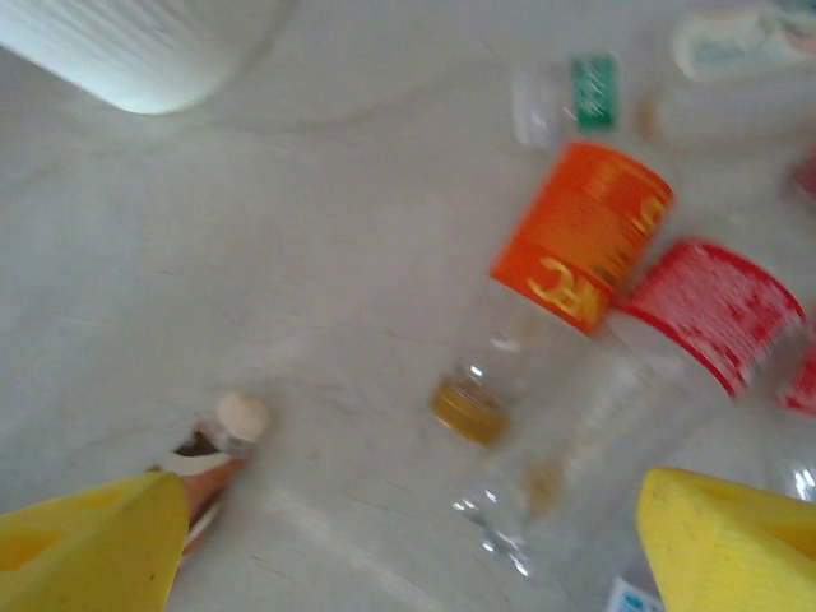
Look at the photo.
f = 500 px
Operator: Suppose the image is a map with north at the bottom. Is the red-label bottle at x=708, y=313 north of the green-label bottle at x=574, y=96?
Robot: Yes
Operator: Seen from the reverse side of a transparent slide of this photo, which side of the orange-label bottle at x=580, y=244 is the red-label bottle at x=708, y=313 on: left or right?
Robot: Left
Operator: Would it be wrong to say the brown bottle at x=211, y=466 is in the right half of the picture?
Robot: Yes
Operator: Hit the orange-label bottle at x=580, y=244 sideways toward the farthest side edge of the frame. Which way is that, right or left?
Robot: Left
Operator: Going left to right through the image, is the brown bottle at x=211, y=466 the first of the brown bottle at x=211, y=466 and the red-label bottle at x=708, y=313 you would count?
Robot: Yes
